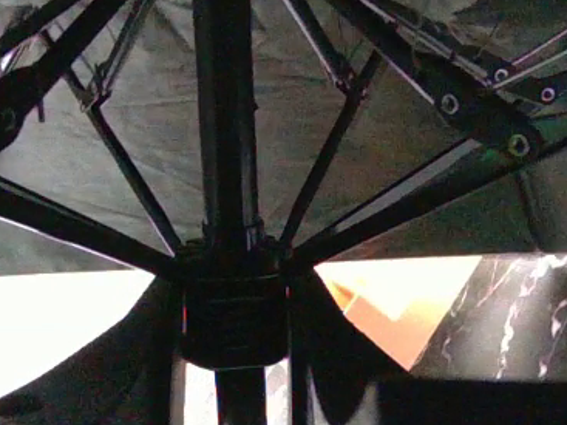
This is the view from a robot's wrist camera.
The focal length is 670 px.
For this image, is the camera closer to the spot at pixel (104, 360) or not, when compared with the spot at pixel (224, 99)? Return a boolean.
true
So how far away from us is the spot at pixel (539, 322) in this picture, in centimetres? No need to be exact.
50 cm
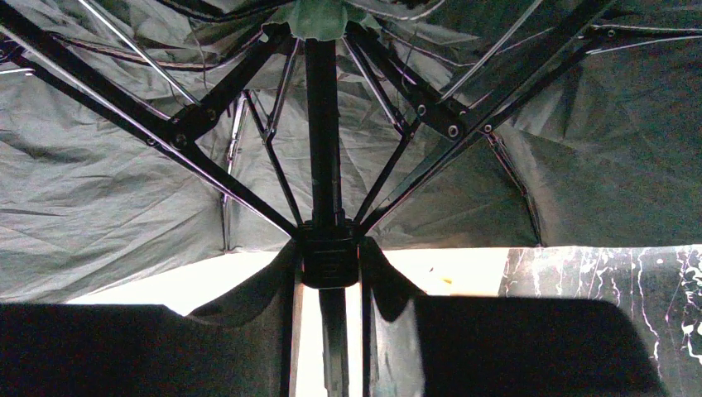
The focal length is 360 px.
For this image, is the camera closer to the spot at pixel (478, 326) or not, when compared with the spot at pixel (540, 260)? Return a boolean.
true
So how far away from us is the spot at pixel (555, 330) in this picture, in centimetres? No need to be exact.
3 cm
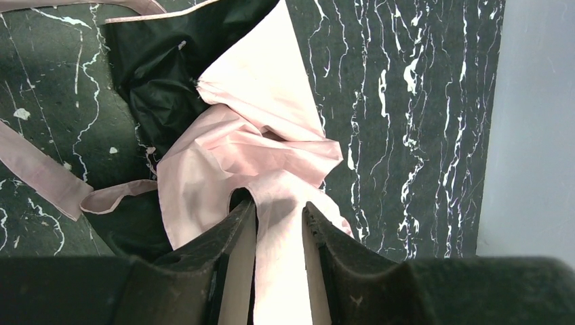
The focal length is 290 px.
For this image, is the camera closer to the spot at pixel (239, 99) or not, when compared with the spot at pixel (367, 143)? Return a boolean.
true
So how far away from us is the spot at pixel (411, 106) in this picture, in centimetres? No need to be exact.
36 cm
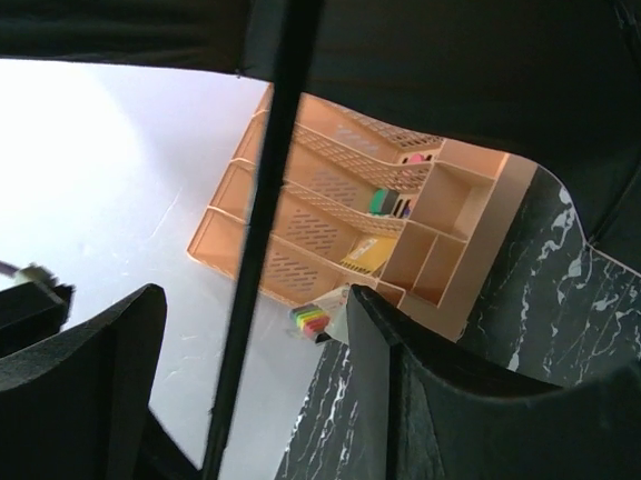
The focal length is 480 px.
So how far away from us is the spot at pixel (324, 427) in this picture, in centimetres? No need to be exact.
71 cm
